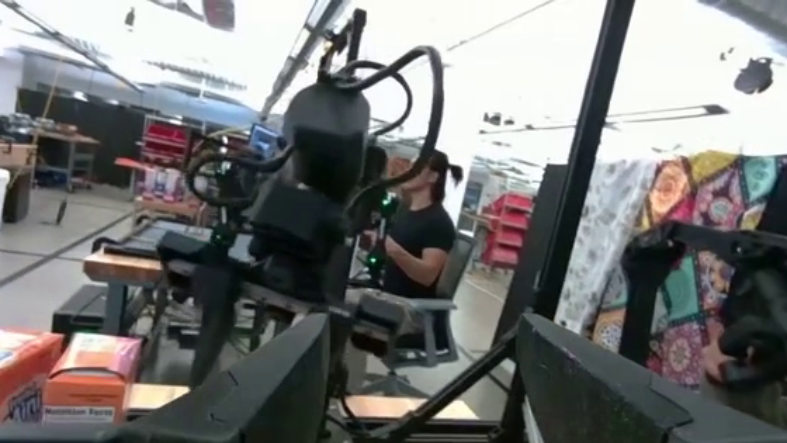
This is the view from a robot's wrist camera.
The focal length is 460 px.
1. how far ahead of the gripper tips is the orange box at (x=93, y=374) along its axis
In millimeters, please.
Around 129 millimeters.
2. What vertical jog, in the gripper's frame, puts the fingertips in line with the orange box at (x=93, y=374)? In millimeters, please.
Down: 101 millimeters.
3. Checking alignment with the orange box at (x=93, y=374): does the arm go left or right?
Left.
